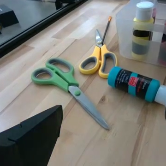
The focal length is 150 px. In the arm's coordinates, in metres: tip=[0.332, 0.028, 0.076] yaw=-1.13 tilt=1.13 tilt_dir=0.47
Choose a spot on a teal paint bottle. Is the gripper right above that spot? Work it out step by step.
Teal paint bottle: pixel (138, 84)
Spot straight below the gripper: (115, 158)
Error right in the picture ≈ 0.040 m
Error up in the picture ≈ 0.092 m
Picture right, in the arm's axes = (cos(yaw), sin(yaw)) = (cos(-1.13), sin(-1.13)) = (0.427, -0.904)
Picture up, in the arm's axes = (-sin(yaw), cos(yaw)) = (0.904, 0.427)
Move = error right × picture right + error up × picture up = 0.040 × (0.427, -0.904) + 0.092 × (0.904, 0.427) = (0.100, 0.003) m
New position = tip + move = (0.332, 0.028) + (0.100, 0.003) = (0.432, 0.031) m
Length of the move = √(0.100² + 0.003²) = 0.100 m
Lined up (within 0.02 m)? 0.100 ≥ 0.02, so no
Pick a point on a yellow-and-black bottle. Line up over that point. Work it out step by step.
Yellow-and-black bottle: pixel (142, 30)
Spot straight below the gripper: (115, 158)
Error right in the picture ≈ 0.058 m
Error up in the picture ≈ 0.179 m
Picture right, in the arm's axes = (cos(yaw), sin(yaw)) = (cos(-1.13), sin(-1.13)) = (0.427, -0.904)
Picture up, in the arm's axes = (-sin(yaw), cos(yaw)) = (0.904, 0.427)
Move = error right × picture right + error up × picture up = 0.058 × (0.427, -0.904) + 0.179 × (0.904, 0.427) = (0.187, 0.024) m
New position = tip + move = (0.332, 0.028) + (0.187, 0.024) = (0.519, 0.052) m
Length of the move = √(0.187² + 0.024²) = 0.189 m
Lined up before moving (within 0.02 m)? 0.189 ≥ 0.02, so no
